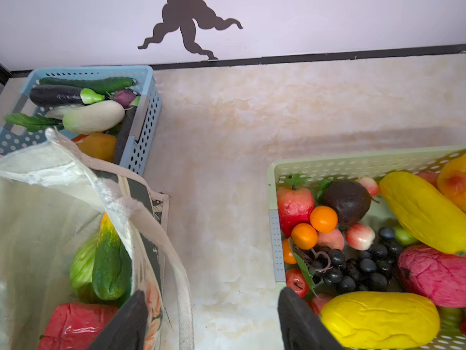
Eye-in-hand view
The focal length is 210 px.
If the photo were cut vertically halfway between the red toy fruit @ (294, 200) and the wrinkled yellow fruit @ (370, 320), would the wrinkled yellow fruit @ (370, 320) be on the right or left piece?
Right.
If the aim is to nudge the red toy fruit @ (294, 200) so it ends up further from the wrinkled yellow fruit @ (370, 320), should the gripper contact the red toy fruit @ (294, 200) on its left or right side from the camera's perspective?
Right.
